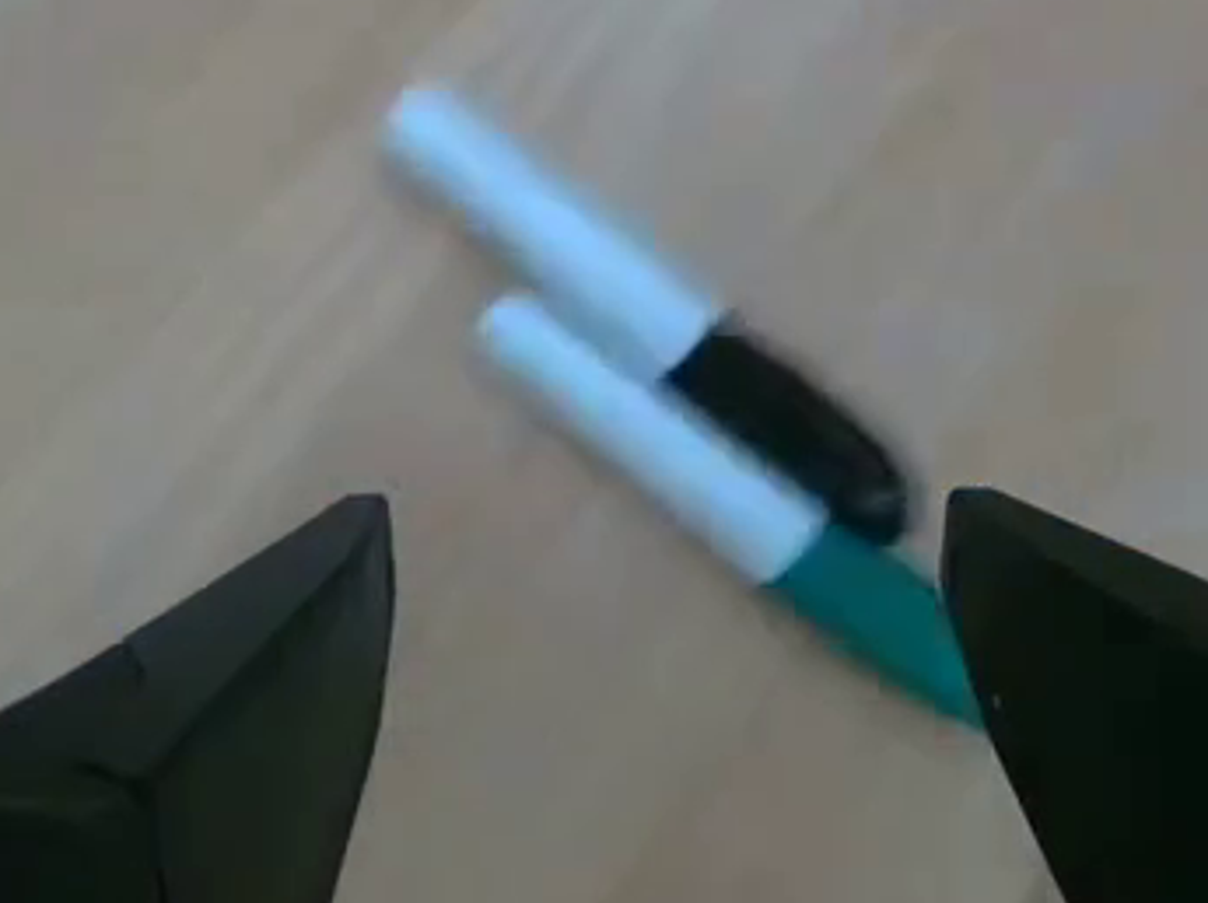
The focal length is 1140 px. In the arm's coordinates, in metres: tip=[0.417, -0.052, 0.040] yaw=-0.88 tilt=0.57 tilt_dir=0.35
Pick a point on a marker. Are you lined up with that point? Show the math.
Marker: at (663, 327)
Going straight down, the gripper lands at: (556, 534)
Error right in the image ≈ 0.014 m
Error up in the image ≈ 0.028 m
Image right, in the arm's axes = (cos(yaw), sin(yaw)) = (cos(-0.88), sin(-0.88)) = (0.637, -0.771)
Image up, in the arm's axes = (-sin(yaw), cos(yaw)) = (0.771, 0.637)
Move = error right × image right + error up × image up = 0.014 × (0.637, -0.771) + 0.028 × (0.771, 0.637) = (0.031, 0.007) m
New position = tip + move = (0.417, -0.052) + (0.031, 0.007) = (0.448, -0.045) m
Distance to move = √(0.031² + 0.007²) = 0.032 m
Lined up (within 0.02 m)? 0.032 ≥ 0.02, so no
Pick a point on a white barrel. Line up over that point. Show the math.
White barrel: at (702, 477)
Going straight down, the gripper lands at: (556, 534)
Error right in the image ≈ 0.019 m
Error up in the image ≈ 0.007 m
Image right, in the arm's axes = (cos(yaw), sin(yaw)) = (cos(-0.88), sin(-0.88)) = (0.637, -0.771)
Image up, in the arm's axes = (-sin(yaw), cos(yaw)) = (0.771, 0.637)
Move = error right × image right + error up × image up = 0.019 × (0.637, -0.771) + 0.007 × (0.771, 0.637) = (0.017, -0.010) m
New position = tip + move = (0.417, -0.052) + (0.017, -0.010) = (0.434, -0.062) m
Distance to move = √(0.017² + (-0.010)²) = 0.01972 m
Lined up already (within 0.02 m)? 0.01972 < 0.02, so yes
